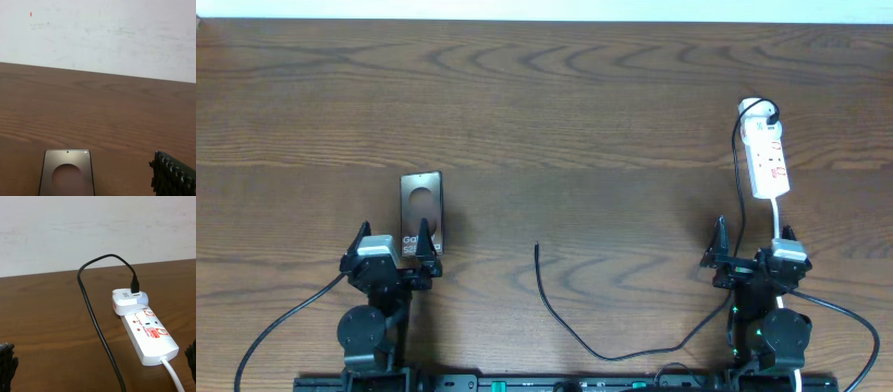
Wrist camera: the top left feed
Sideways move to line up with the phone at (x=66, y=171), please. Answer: 1.9 centimeters left
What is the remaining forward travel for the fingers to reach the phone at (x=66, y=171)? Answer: 12.6 centimeters
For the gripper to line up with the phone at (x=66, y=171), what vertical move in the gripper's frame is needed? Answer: 15.2 centimeters down
